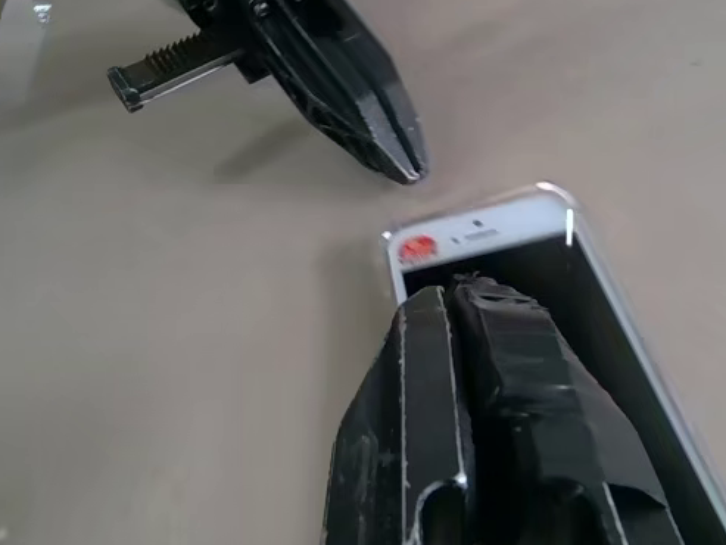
The point at x=211, y=52 has a depth from the camera of 0.190 m.
The distance from the camera to the point at x=24, y=13 is 0.306 m.
The camera is separated from the point at x=290, y=233 by 0.179 m.
From the lens, the point at x=277, y=370 is about 0.155 m away.
Of the point at x=363, y=436 and the point at x=161, y=508, the one in front from the camera's view is the point at x=363, y=436.
The camera sees the point at x=635, y=392 at a depth of 0.132 m.
